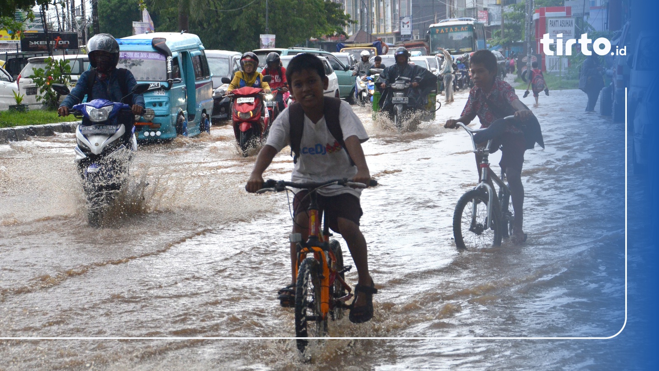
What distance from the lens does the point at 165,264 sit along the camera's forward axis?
225 inches

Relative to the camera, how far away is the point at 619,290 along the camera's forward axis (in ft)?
15.5

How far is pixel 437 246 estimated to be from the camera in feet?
20.2

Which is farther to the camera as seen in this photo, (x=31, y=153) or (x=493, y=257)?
(x=31, y=153)

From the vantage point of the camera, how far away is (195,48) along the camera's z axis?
1441 centimetres

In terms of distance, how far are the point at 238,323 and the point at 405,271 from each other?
5.00 ft

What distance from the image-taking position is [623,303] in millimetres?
4457

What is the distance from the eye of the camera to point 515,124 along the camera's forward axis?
5.70 m

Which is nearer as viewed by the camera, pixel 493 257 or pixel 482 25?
pixel 493 257

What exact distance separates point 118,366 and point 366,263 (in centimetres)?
127

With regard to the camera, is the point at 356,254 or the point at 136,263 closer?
the point at 356,254

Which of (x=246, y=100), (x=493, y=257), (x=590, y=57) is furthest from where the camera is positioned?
(x=246, y=100)

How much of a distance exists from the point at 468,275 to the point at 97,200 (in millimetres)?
3379

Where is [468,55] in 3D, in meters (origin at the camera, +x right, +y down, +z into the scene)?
(5.89, -5.47, 33.38)

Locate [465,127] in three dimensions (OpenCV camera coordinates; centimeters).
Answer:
(95, -40, 551)

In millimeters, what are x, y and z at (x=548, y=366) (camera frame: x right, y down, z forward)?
(988, 817, 3564)

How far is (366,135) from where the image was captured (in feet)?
12.3

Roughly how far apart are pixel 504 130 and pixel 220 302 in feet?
7.76

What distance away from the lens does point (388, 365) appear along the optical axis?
366 centimetres

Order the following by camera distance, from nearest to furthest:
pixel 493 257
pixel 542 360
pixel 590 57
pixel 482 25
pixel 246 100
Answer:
pixel 542 360 < pixel 493 257 < pixel 590 57 < pixel 246 100 < pixel 482 25

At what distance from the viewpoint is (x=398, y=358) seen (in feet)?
12.3

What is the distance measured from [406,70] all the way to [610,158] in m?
4.52

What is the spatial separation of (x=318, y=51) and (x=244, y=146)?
1174cm
